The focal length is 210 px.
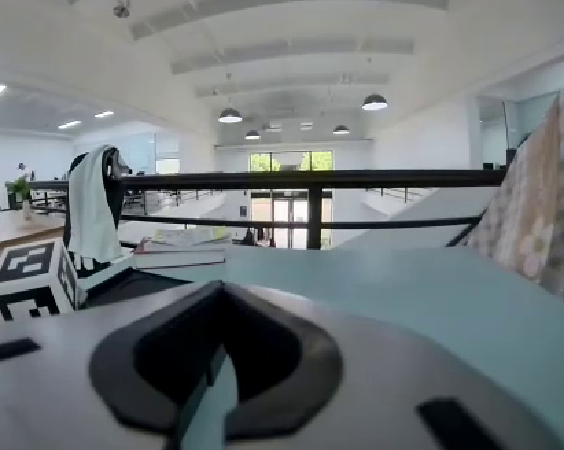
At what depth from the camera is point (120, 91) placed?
2230 millimetres

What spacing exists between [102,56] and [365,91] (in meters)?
5.891

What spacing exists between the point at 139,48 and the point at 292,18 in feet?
9.599

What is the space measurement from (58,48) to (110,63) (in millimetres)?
957

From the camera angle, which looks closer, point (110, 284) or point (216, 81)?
point (110, 284)

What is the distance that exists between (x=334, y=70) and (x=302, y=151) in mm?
2291

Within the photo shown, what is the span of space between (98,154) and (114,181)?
16.1 centimetres

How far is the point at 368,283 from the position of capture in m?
0.537

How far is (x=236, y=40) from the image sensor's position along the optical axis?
2910mm

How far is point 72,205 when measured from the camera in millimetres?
597

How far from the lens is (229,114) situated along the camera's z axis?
353.1cm

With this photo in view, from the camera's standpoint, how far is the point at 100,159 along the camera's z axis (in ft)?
1.980

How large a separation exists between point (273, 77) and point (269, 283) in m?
5.242

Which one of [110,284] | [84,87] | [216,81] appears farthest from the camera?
[216,81]

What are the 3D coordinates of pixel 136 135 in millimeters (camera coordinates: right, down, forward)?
(-3569, -2166, 3961)

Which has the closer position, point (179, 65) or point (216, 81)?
point (179, 65)

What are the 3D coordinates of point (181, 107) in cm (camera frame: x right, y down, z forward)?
(-230.0, -275.9, 396.5)

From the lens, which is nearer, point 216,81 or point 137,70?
point 137,70

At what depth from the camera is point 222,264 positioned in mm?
612

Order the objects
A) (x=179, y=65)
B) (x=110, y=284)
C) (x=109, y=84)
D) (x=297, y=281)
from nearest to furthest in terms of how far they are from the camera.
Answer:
1. (x=110, y=284)
2. (x=297, y=281)
3. (x=109, y=84)
4. (x=179, y=65)

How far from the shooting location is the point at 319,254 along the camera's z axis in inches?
28.48

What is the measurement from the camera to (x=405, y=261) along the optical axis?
64.4 centimetres

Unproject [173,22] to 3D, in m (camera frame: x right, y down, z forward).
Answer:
(-1.561, -3.187, 1.987)
